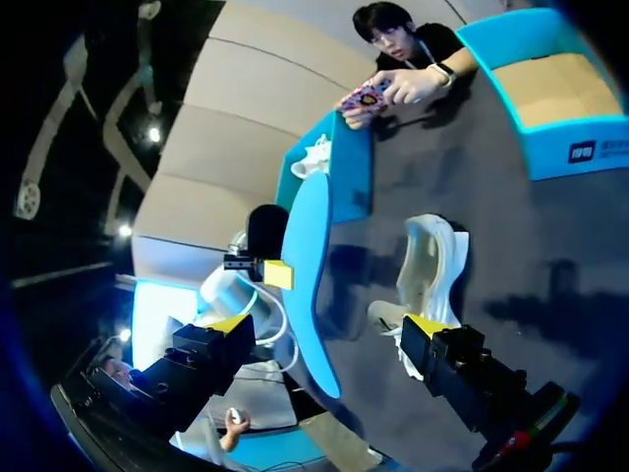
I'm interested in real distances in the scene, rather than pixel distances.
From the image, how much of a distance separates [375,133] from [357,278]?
1.442 ft

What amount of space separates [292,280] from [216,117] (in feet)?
7.780

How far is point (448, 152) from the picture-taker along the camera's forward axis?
35.8 centimetres

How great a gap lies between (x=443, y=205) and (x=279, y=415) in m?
1.032

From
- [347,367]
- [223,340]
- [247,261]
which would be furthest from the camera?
[347,367]

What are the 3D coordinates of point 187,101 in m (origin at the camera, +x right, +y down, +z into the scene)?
(-1.543, -1.530, 1.468)

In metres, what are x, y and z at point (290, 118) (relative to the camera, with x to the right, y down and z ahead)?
(-0.433, -1.400, 2.026)

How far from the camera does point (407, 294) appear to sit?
1.009ft

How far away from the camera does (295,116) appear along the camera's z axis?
2.018 m

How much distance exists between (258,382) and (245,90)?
245.1 cm

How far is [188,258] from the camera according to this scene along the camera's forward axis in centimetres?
151.9

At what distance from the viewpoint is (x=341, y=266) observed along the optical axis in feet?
2.000

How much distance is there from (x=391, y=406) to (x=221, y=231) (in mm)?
1821

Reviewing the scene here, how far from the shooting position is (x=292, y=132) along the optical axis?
218.6cm

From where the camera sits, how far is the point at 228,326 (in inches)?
3.15

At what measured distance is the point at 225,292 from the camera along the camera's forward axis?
1.258ft

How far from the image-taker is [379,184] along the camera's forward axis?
20.64 inches

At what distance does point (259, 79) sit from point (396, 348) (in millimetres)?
2378

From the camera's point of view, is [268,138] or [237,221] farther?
[268,138]

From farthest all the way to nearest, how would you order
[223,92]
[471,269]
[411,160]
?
1. [223,92]
2. [411,160]
3. [471,269]

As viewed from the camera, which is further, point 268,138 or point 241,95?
point 268,138

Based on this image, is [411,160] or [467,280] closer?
[467,280]

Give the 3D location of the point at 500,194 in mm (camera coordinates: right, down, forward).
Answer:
(300, -83, 261)
